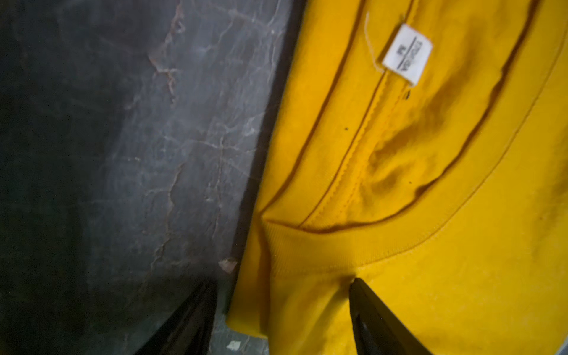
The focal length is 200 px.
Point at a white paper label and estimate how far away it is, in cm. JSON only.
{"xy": [407, 56], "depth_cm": 7.3}
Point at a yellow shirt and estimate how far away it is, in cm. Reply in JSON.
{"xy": [413, 194], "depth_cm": 9.0}
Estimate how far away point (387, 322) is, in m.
0.067
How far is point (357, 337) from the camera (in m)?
0.085
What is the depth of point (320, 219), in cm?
8.5
